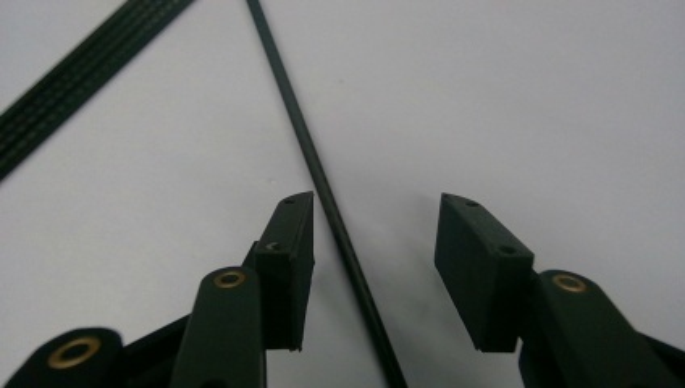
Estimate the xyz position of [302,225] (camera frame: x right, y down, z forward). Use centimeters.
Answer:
(-0.9, 0.7, 7.9)

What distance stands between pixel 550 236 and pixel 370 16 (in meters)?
0.12

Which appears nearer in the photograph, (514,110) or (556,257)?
(556,257)

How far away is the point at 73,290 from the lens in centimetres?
11.8

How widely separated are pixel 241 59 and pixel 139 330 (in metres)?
0.12

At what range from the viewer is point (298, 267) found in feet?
0.23

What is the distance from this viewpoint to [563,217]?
0.12 metres

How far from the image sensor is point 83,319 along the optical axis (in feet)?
0.37

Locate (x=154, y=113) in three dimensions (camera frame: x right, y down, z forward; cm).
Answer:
(-7.9, -3.3, 14.7)

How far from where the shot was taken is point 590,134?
0.442 ft

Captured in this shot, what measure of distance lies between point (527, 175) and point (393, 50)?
7.8cm

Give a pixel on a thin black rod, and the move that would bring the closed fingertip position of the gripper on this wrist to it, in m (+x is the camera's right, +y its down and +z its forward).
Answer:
[323,181], offset (-0.015, -0.011, 0.018)

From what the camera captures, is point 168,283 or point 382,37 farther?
point 382,37

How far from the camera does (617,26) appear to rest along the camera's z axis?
15.7cm

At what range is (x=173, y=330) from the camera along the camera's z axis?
0.06 metres

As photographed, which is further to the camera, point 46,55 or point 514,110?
point 46,55

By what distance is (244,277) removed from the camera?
2.59 inches

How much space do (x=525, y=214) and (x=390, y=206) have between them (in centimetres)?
4.8
